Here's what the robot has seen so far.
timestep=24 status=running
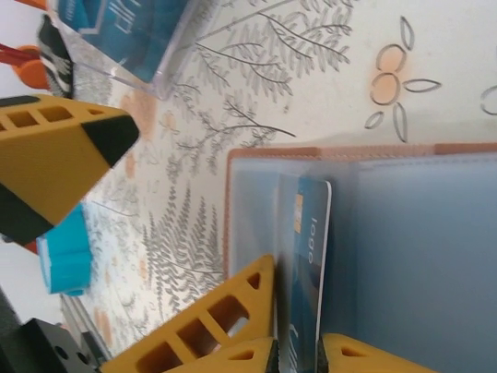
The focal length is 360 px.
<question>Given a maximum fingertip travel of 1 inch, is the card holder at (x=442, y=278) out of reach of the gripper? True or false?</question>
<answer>True</answer>
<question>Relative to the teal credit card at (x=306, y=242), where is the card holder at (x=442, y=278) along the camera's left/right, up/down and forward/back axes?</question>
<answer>1.4 inches to the right, then 0.3 inches down, then 0.5 inches back</answer>
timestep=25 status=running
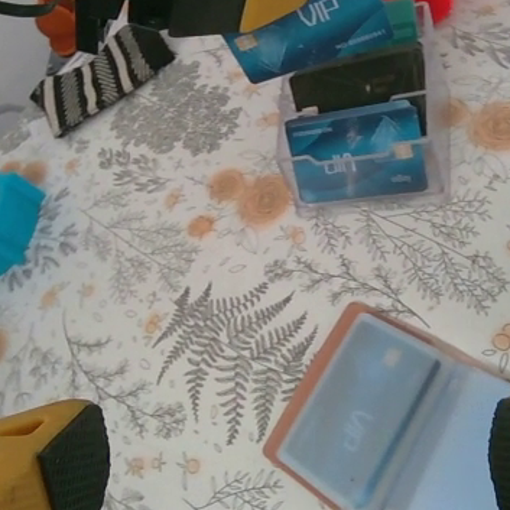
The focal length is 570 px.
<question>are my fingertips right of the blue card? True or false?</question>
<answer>False</answer>
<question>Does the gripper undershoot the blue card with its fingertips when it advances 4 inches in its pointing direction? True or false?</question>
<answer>True</answer>
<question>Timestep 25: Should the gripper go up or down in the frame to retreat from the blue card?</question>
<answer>Down</answer>
